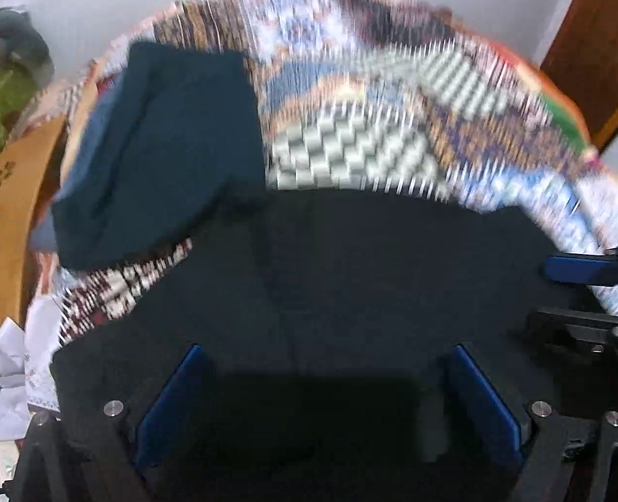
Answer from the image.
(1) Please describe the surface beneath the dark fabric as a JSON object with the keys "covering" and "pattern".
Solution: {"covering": "cloth", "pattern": "multicoloured patchwork"}
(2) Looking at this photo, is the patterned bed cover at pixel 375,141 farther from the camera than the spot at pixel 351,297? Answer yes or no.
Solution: yes
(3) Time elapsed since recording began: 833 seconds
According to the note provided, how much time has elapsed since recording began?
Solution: According to the note, 833 seconds have elapsed since recording began.
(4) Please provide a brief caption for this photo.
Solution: Dark fabric viewed from above a gripper
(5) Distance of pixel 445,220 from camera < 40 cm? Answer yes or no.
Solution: yes
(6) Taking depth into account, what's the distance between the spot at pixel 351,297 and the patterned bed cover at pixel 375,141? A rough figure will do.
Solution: ~16 cm
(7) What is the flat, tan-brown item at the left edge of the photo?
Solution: It appears to be a piece of cardboard.
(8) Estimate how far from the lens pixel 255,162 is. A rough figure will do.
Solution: ~26 cm
